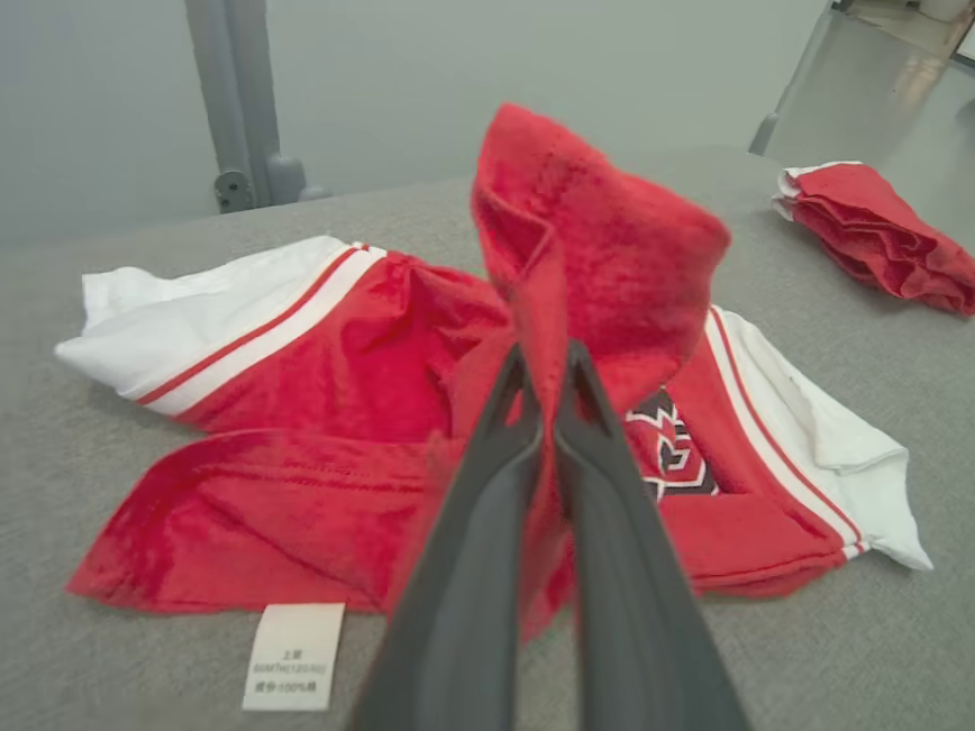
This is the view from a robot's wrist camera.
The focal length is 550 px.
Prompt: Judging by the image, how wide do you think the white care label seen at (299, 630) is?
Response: 0.024 metres

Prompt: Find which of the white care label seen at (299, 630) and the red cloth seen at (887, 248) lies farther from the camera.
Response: The red cloth

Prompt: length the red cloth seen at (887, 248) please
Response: 0.164 metres

